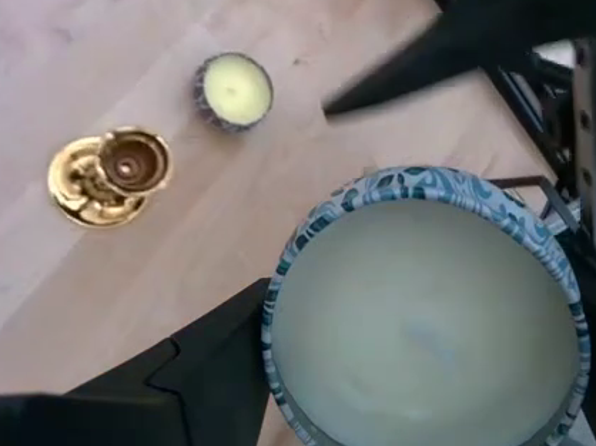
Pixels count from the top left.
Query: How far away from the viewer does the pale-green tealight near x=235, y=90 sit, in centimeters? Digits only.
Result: 37.1
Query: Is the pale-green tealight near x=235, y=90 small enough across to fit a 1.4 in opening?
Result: no
